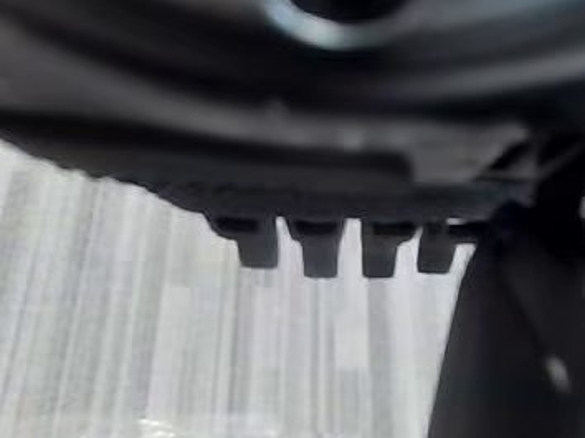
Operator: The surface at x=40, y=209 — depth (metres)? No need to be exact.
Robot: 0.59m.
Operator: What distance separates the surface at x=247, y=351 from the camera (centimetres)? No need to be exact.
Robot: 58cm.
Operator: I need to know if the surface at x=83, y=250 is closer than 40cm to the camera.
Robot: No.
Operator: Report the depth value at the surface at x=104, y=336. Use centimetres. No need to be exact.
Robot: 55cm.
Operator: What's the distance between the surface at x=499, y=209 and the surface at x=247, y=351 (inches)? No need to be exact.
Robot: 22in.
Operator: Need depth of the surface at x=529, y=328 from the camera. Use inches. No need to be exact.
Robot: 2in.
